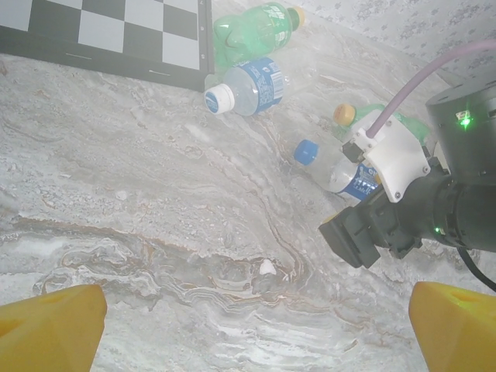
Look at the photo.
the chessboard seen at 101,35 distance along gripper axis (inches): 11
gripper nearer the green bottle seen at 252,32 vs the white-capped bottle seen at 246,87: white-capped bottle
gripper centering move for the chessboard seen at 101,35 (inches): left by 6, then up by 3
